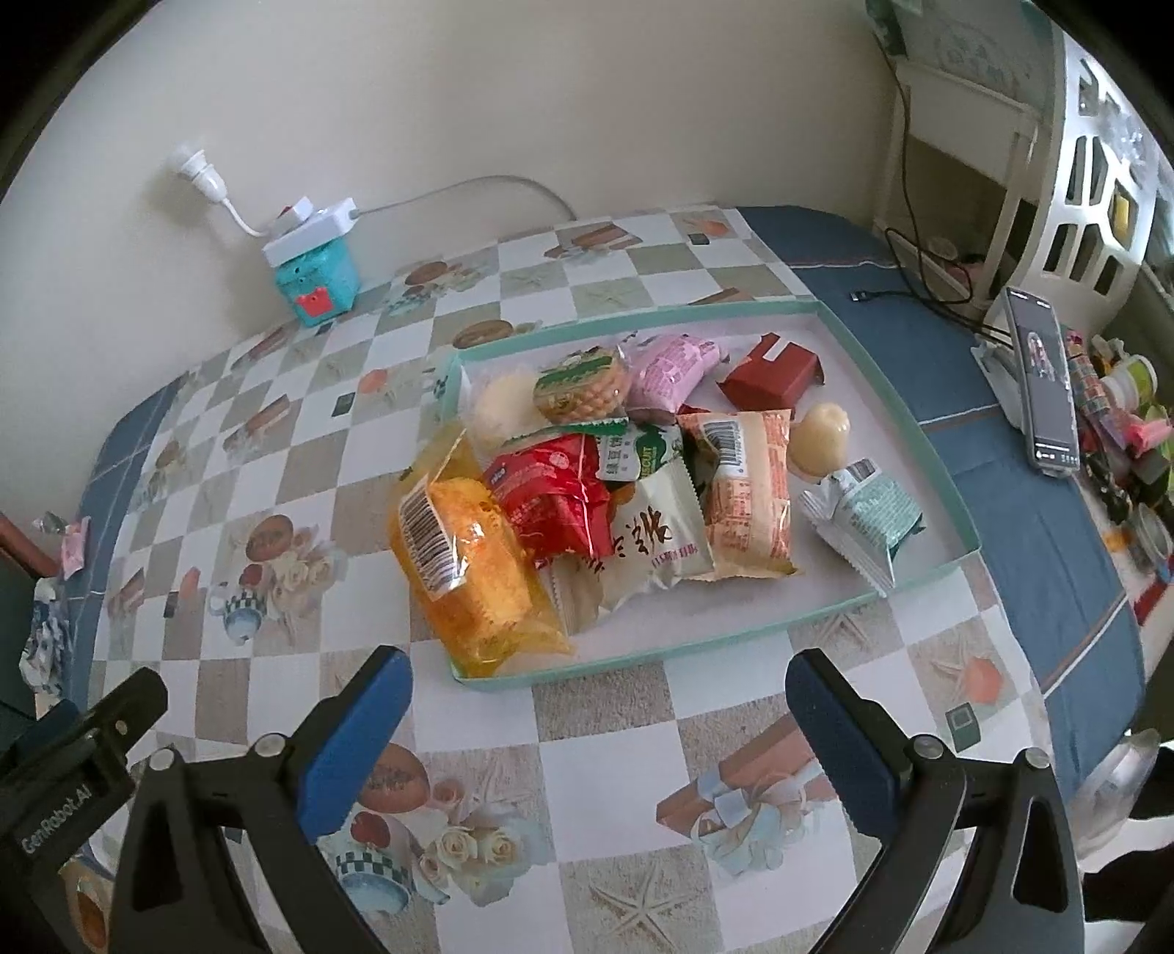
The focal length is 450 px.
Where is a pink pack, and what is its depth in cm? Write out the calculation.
Position in the image: (672, 368)
Endpoints: (639, 349), (690, 392)
Size in pixels = sqrt((690 - 639)^2 + (392 - 349)^2) = 67 px
Real size: about 4.0 cm
Depth = focal length * real size / size in pixels = 450 * 4.0 / 67 = 26.9 cm
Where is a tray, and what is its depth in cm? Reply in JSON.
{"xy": [892, 412], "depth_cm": 25.4}
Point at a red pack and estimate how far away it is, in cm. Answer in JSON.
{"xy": [558, 500], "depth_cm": 20.6}
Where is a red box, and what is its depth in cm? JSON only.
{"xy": [771, 375], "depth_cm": 26.4}
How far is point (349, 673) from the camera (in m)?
0.22
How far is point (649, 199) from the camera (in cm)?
45.7
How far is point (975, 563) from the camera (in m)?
0.21
